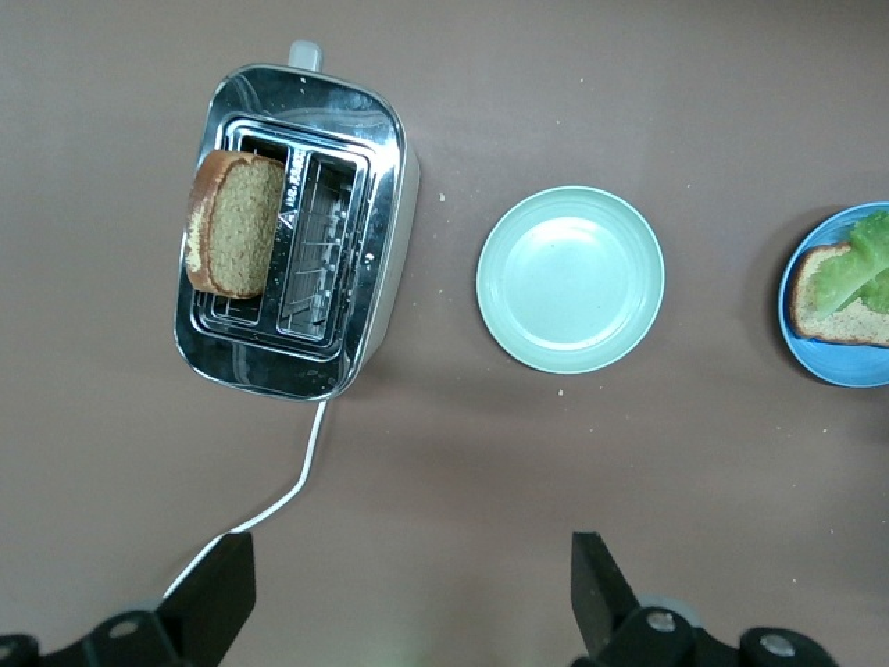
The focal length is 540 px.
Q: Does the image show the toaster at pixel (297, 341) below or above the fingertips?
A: above
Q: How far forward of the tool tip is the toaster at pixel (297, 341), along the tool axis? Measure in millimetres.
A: 260 millimetres
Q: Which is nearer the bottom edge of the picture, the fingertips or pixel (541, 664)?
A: pixel (541, 664)
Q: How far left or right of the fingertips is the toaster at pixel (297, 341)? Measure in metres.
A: 0.108 metres to the left
